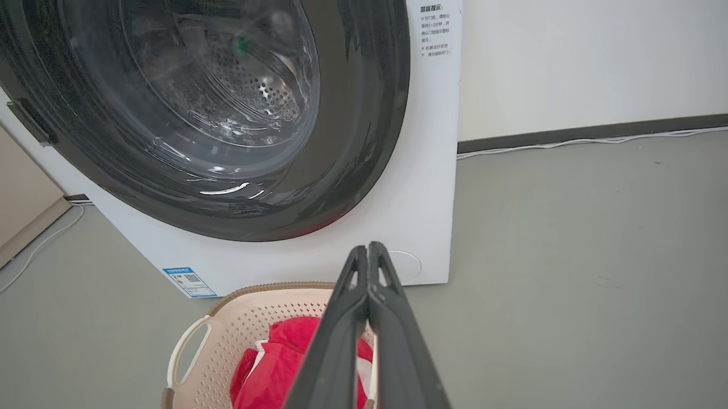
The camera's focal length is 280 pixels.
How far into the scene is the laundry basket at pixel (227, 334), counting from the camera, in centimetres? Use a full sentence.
In camera coordinates, the laundry basket at pixel (227, 334) has a depth of 52.8 cm.
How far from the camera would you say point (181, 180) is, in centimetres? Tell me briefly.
The distance from the camera to point (181, 180) is 44.9 cm.
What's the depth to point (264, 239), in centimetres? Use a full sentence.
From where the picture was taken, point (264, 239) is about 48.9 cm away.
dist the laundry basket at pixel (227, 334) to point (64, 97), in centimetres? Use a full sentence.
The vector from the laundry basket at pixel (227, 334) to point (64, 97) has a length of 44.3 cm.
